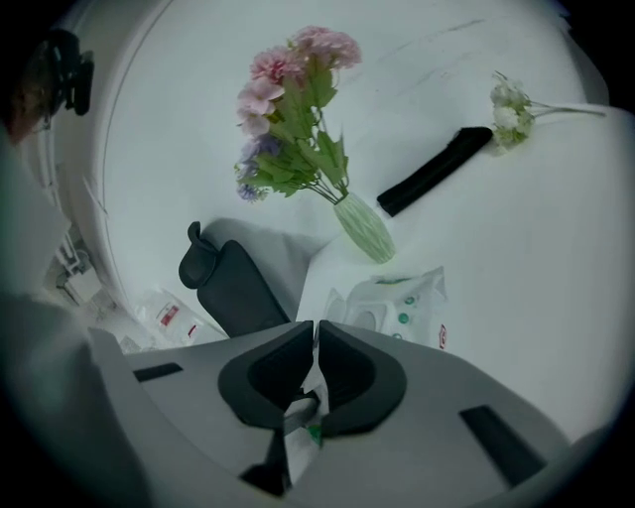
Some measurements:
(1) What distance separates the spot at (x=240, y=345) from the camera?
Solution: roughly 6.4 cm
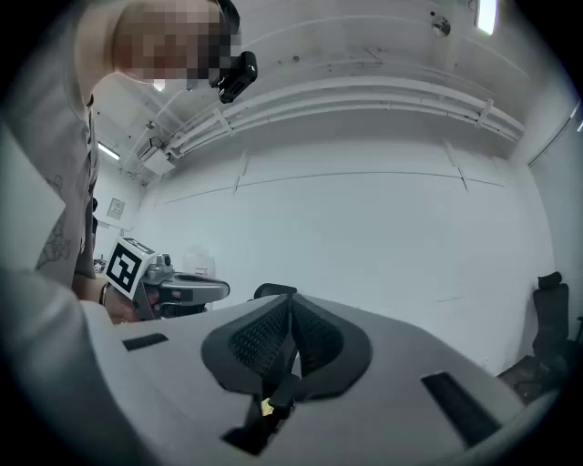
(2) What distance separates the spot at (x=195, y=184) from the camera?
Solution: roughly 183.6 cm
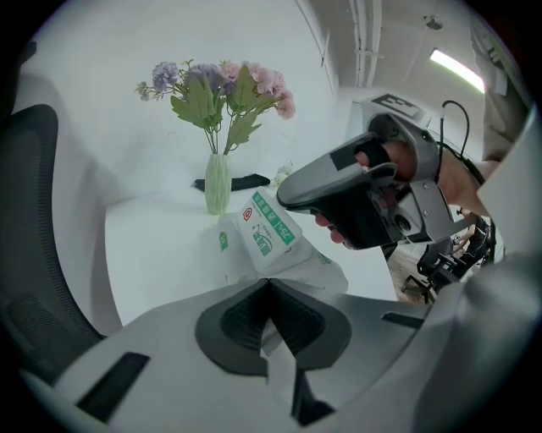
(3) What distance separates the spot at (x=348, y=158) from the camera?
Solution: roughly 8.8 cm
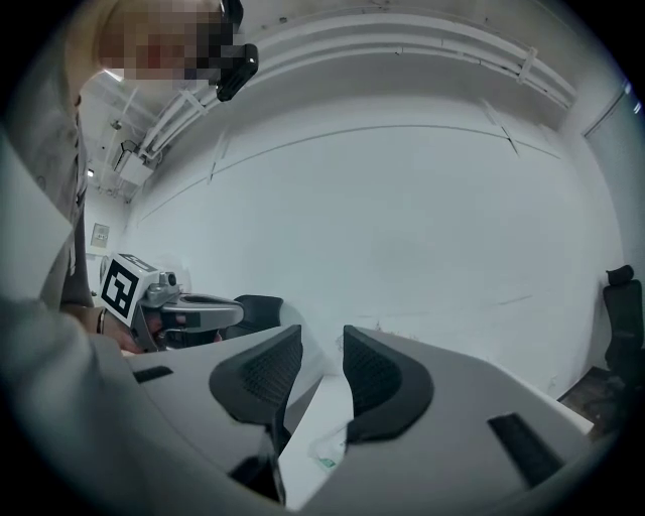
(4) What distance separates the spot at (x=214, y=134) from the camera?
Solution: roughly 123.6 cm
